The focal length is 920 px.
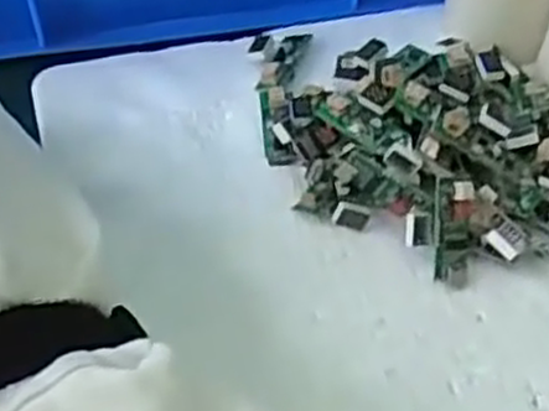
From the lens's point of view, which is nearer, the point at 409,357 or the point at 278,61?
the point at 409,357

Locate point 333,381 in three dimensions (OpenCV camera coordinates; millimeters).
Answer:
(20, 60, 308)

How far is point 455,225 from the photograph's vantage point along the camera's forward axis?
0.331 m

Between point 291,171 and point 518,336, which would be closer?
point 518,336

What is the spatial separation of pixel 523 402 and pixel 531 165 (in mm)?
98

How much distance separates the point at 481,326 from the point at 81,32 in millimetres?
226

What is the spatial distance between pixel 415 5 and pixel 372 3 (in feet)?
0.069

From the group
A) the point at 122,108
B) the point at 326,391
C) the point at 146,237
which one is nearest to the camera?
the point at 326,391

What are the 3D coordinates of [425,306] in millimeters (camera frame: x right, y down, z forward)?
(54, 36, 326)

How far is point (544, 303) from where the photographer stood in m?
0.329

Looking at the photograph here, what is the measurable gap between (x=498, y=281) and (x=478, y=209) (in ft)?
0.090

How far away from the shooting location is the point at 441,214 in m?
0.330

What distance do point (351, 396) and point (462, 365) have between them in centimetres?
4.1

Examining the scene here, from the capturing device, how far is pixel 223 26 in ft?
1.425

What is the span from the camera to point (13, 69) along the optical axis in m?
0.412

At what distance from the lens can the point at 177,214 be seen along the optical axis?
0.353 m

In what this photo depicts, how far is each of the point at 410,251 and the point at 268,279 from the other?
5.3 cm

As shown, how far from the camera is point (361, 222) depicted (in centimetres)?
34.6

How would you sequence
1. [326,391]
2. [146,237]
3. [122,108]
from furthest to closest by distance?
[122,108], [146,237], [326,391]

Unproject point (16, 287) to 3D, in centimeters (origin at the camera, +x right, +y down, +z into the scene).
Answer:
(-6.5, 2.1, 23.4)

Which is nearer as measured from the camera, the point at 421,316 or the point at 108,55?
the point at 421,316

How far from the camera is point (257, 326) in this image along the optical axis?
324 mm

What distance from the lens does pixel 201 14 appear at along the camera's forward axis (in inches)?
17.00
